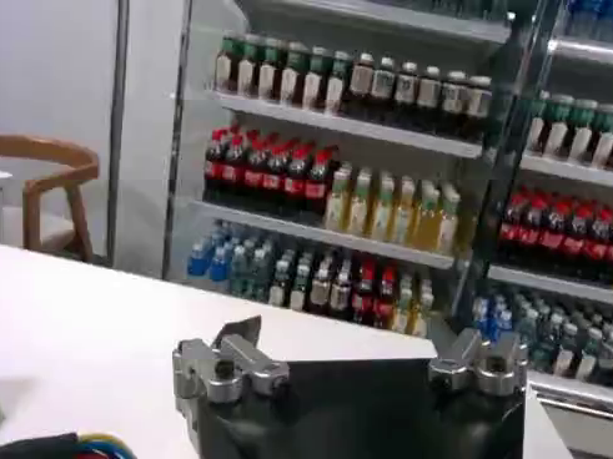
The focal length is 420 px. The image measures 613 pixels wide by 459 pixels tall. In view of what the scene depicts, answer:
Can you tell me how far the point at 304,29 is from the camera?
1.553 m

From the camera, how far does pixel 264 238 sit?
1.582 metres

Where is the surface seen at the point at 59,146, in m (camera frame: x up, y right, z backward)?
(0.345, -1.027, -1.797)

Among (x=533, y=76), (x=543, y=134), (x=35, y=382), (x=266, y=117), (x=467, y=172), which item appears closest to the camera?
(x=35, y=382)

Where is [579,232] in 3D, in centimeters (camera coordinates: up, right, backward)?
(-0.9, 87.1, -124.7)

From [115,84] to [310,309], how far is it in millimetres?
1419

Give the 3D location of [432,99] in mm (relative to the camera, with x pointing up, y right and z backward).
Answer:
(399, 387, -1245)

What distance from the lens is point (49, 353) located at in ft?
1.553

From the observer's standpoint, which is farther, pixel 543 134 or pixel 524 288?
pixel 524 288

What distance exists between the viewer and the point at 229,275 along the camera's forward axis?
4.800ft

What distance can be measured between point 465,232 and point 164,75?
4.962 ft

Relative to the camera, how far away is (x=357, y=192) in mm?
1335

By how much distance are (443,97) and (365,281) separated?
63.6 cm

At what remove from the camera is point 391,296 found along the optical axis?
1373 millimetres

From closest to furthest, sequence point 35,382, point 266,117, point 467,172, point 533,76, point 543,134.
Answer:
point 35,382 → point 533,76 → point 543,134 → point 467,172 → point 266,117

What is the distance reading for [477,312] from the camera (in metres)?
1.361

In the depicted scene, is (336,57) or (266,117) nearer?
(336,57)

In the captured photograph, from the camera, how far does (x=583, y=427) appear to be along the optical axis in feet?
4.063

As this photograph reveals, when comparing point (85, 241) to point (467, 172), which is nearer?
point (467, 172)

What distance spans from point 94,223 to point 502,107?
1984mm

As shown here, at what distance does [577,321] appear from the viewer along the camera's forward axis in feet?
4.457

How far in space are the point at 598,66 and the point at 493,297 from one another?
819 millimetres

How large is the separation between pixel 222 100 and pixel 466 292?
968mm
